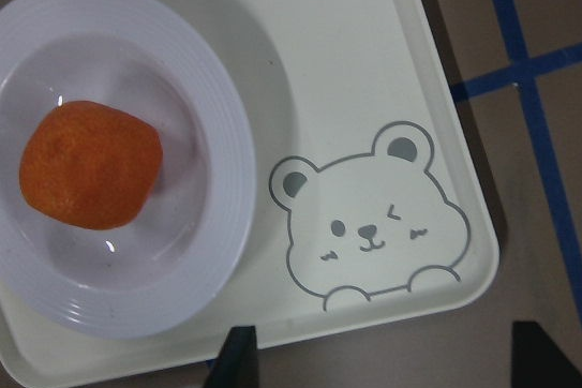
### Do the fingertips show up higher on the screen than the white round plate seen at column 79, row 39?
no

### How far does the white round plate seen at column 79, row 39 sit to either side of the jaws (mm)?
left: 169 mm

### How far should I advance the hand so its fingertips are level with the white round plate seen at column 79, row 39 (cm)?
14.6 cm

